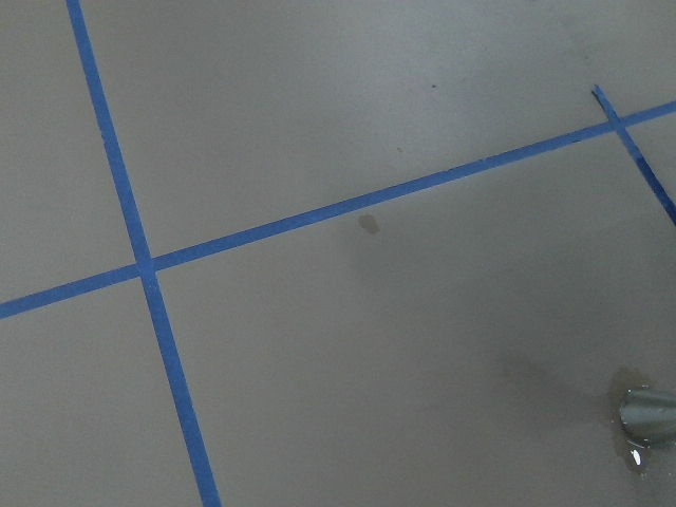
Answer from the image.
### Report the point-to-point distance between the point at (295, 310) and the point at (297, 289). I need it in centimeters. Number only.
1.4

### Report the point-to-point distance between the point at (1, 402) and the point at (13, 370). I need it in centimeters. Number only.
2.0

### Report the point-to-point distance between the point at (362, 473) and the point at (189, 427). I need it in centimeters. Number only.
11.2

### What's the depth to the point at (252, 269)? I need it in centimeters. Number only.
34.3

### Quick one: depth of the point at (295, 310)? I need it in centimeters. Number only.
33.7

### Where along the depth axis is the point at (1, 402), counting from the camera? I need it in centimeters. Number only.
29.6

